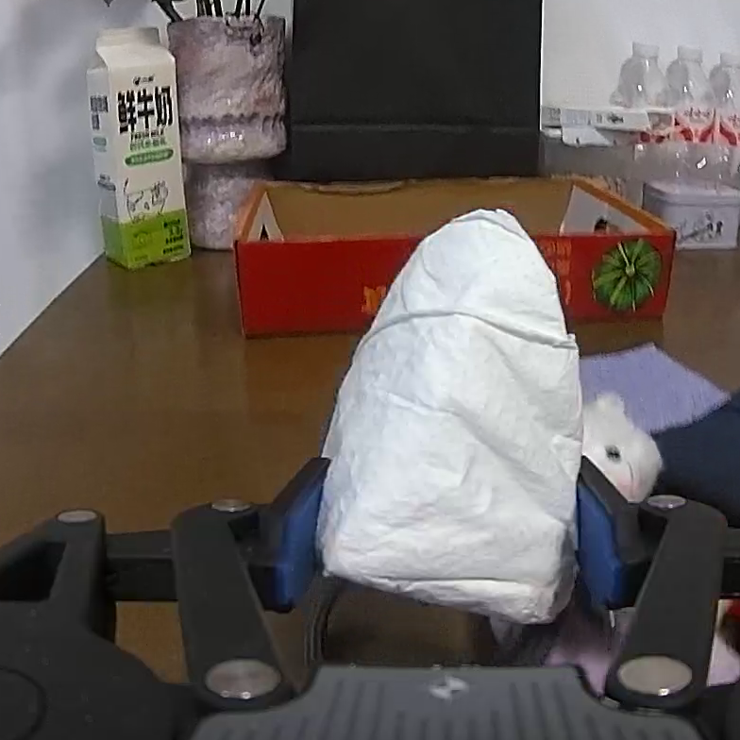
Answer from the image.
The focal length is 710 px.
the white cloth width (real) = 5 cm
Euclidean distance the milk carton at 131,81 to the cardboard box at 320,256 = 29 cm
larger camera distance the milk carton or the white cloth = the milk carton
